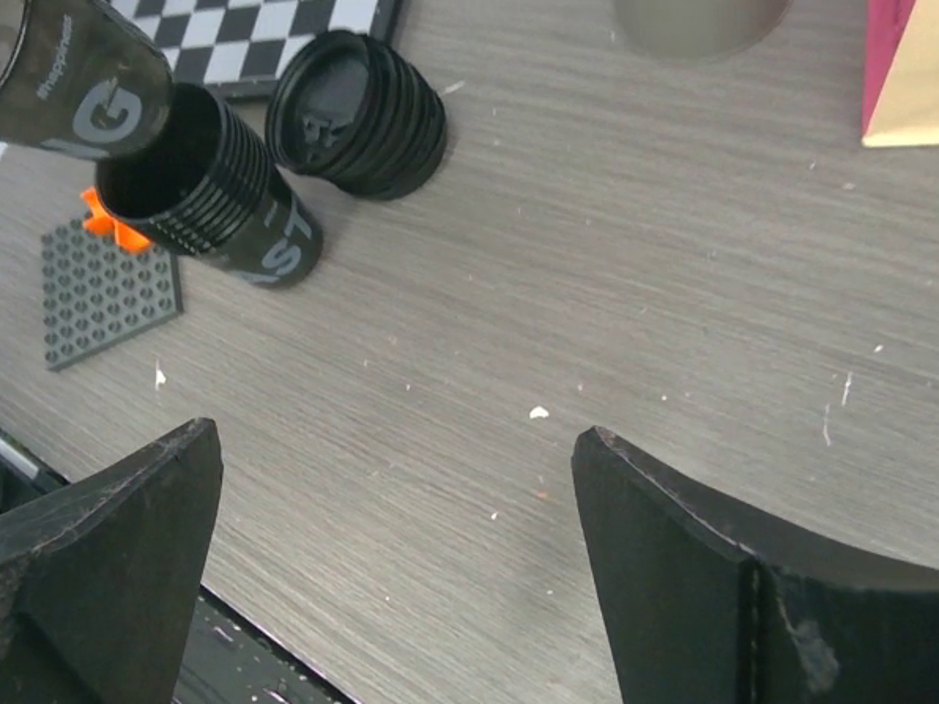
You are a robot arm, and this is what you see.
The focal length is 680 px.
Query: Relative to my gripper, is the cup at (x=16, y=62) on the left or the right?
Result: left
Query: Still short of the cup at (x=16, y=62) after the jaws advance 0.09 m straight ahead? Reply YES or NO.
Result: YES
